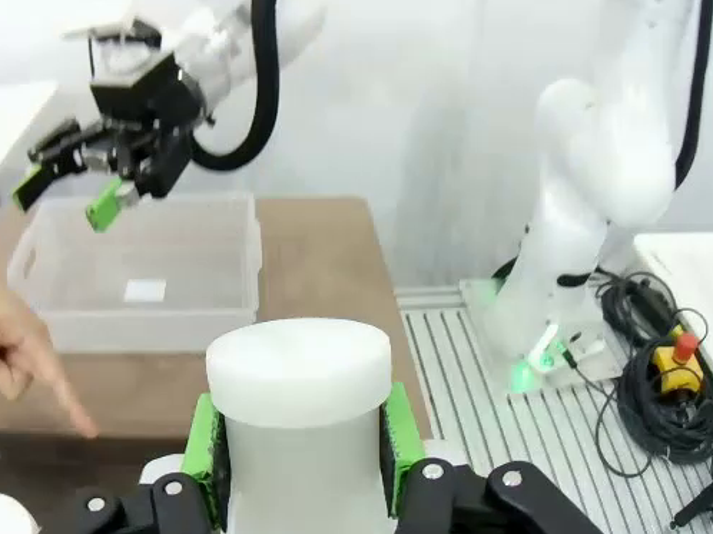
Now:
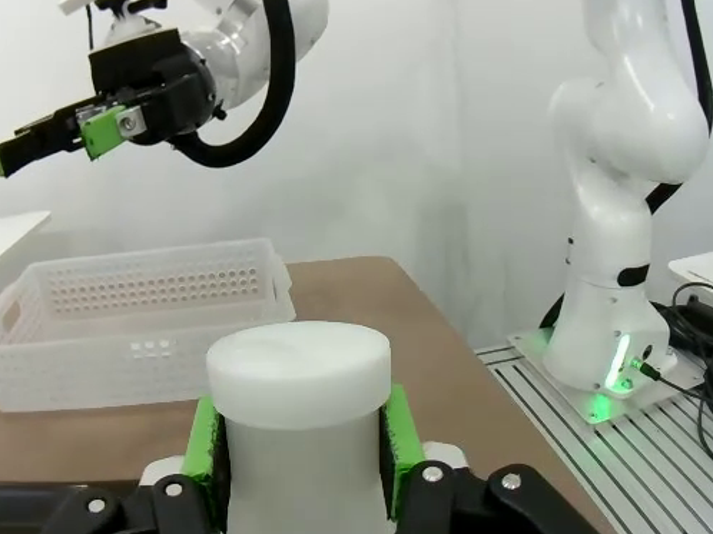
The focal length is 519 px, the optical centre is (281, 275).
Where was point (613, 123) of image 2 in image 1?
[586, 155]
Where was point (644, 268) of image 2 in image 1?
[585, 275]
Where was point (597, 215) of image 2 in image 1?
[555, 218]
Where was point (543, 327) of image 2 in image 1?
[496, 277]
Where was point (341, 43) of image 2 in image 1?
out of view
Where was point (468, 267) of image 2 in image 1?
[458, 173]
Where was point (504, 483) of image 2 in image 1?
on the gripper
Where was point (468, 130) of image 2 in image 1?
[480, 51]
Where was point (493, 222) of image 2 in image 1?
[489, 138]
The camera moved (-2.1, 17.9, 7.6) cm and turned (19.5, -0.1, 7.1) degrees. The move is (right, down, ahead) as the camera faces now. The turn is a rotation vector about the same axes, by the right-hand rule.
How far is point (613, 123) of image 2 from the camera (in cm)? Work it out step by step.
Match in image 1: (586, 155)
Lens distortion: too large to triangulate
Depth ≈ 51.0 cm
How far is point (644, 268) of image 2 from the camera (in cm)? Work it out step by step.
Match in image 1: (585, 275)
Lens distortion: too large to triangulate
Depth ≈ 59.2 cm
